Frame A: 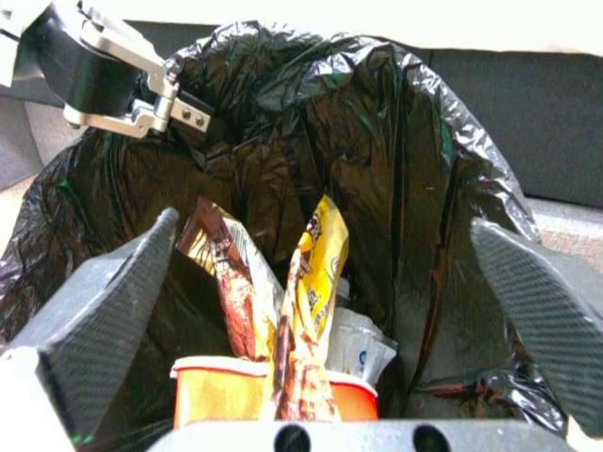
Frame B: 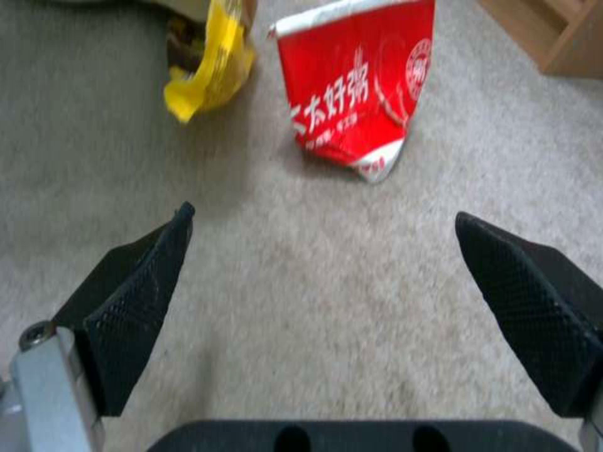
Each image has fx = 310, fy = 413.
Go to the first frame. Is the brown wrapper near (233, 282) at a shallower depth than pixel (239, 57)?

No

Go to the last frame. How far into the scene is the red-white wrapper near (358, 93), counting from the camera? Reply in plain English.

Approximately 243 mm.

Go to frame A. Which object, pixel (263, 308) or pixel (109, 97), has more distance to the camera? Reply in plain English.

Pixel (263, 308) is further away.

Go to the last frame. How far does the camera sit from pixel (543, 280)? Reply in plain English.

I'd say 80 mm.

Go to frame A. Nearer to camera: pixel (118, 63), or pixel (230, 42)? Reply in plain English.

Pixel (118, 63) is closest.

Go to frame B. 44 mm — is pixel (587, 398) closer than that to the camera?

No

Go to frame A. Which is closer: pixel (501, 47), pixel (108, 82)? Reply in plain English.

Pixel (108, 82), it seems.

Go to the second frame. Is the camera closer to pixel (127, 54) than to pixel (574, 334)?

No

